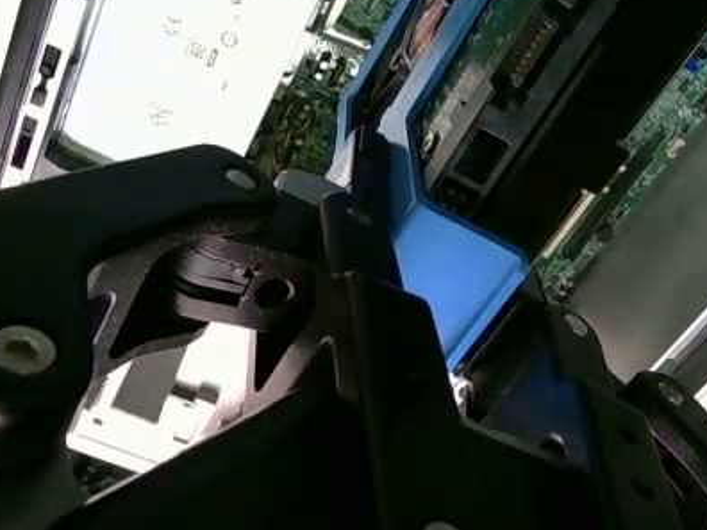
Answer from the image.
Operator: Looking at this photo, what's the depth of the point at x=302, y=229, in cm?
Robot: Around 11.5 centimeters
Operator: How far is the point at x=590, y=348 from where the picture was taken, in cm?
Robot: Around 12.2 centimeters
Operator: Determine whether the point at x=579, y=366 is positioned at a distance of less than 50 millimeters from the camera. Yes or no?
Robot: No
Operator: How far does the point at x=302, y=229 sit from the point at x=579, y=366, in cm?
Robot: Around 5.0 centimeters
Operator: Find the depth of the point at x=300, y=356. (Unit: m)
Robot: Around 0.101 meters
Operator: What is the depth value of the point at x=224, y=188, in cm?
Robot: Around 10.4 centimeters
